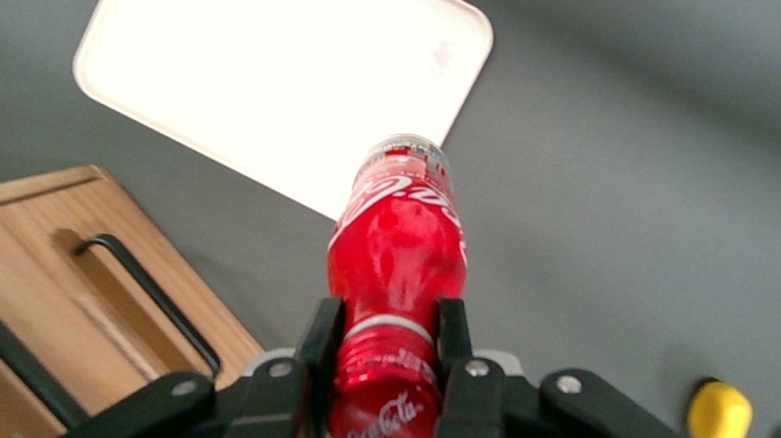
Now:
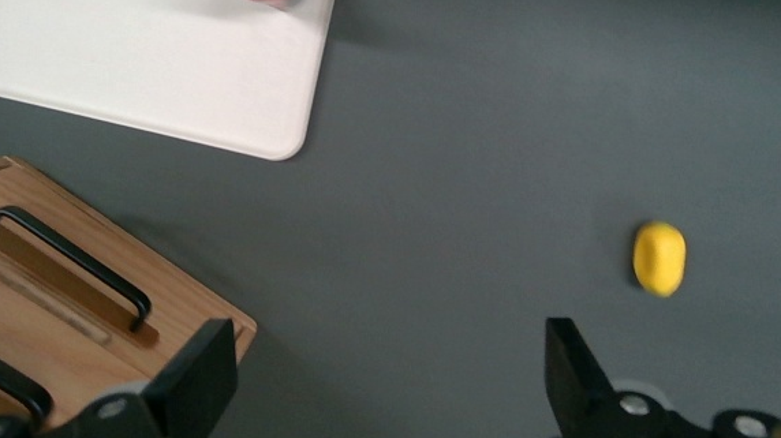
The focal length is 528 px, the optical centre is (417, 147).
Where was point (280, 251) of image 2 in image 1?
hidden
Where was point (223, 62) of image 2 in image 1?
[340, 125]
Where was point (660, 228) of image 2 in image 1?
[729, 392]
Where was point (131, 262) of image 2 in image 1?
[197, 307]
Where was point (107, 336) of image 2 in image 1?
hidden
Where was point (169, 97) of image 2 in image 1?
[277, 147]
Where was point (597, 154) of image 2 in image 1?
[680, 301]
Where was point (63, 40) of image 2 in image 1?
[187, 66]
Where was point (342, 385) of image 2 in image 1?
out of view
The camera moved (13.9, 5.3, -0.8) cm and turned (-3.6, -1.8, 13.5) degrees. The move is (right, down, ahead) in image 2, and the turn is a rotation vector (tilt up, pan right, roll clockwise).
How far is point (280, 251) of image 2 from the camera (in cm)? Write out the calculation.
In image 1: hidden, so can't triangulate
Estimated depth: about 61.0 cm
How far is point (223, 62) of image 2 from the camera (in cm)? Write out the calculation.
In image 1: (340, 125)
Lens distortion: small
Corrected for the turn = (340, 125) rotated by (3.6, 1.8, -13.5) degrees = (350, 109)
Shift in x = 350 - 223 = 127 px
Pixels from centre = 350 - 417 = -67 px
Depth = (focal length * move right - pixels from centre * move ahead) / shift = (528 * 13.9 - (-67) * (-0.8)) / 127 = (7339.2 - 53.6) / 127 = 7285.6 / 127 = 57.4 cm
